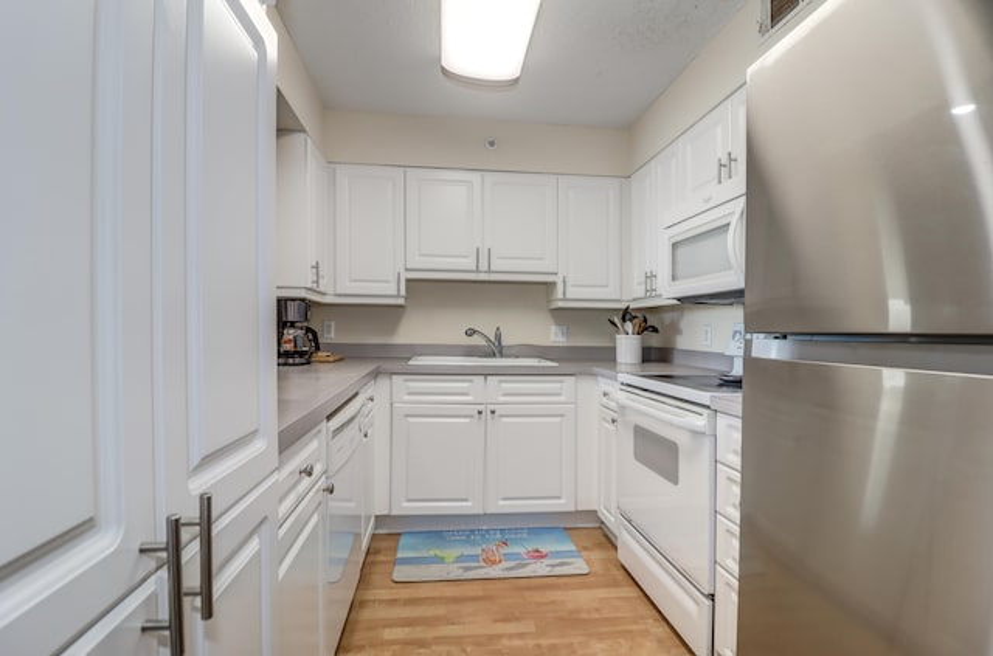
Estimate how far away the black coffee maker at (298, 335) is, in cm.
231.4
